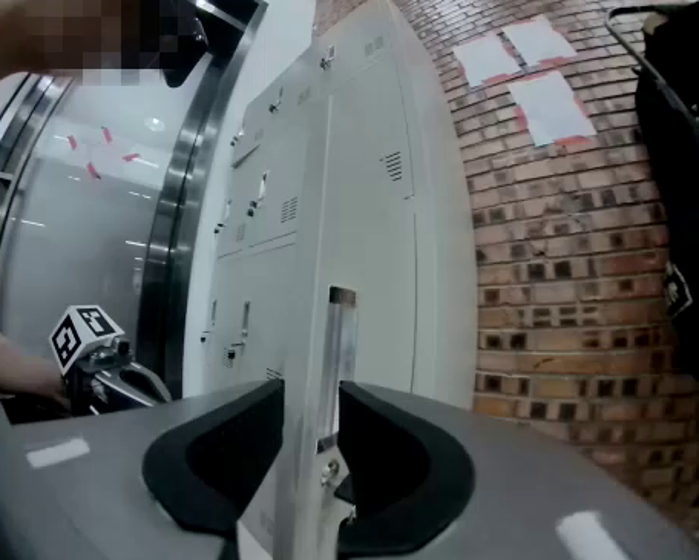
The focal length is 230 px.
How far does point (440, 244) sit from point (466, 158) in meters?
0.47

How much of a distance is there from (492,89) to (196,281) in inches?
53.85

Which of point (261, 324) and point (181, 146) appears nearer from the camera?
point (261, 324)

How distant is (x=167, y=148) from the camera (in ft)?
2.95

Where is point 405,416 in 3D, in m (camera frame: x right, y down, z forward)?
(0.021, 0.049, 0.077)

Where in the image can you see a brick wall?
(561, 244)

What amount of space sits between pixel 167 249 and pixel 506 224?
128.3 centimetres

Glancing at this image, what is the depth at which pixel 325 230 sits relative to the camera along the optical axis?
0.51 meters

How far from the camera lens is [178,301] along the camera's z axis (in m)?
0.85

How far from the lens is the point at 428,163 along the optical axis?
38.1 cm

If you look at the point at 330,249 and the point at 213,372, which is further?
the point at 213,372

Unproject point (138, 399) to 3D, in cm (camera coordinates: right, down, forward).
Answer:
(-21.6, 13.0, 16.8)

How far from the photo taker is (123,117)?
0.74m

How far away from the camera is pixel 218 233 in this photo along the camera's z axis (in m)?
0.97

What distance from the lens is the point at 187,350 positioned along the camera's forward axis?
2.749 feet

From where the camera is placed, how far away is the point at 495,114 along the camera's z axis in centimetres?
58.8

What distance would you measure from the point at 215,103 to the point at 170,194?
65.5 cm
